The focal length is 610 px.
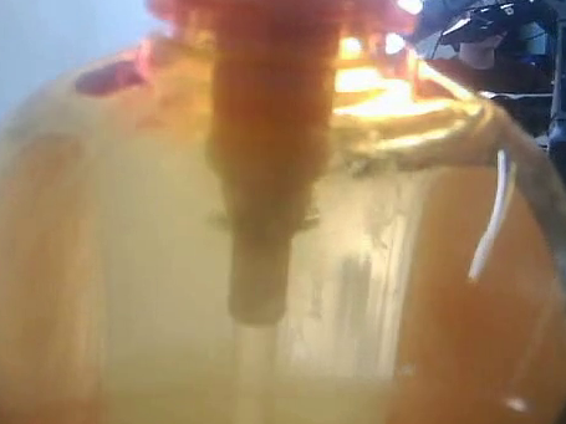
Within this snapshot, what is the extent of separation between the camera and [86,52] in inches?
32.33

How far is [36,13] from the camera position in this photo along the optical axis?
0.690 meters

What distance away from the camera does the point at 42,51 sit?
28.12 inches

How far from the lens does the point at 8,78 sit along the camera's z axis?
65.3 centimetres

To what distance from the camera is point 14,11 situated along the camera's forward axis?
645mm
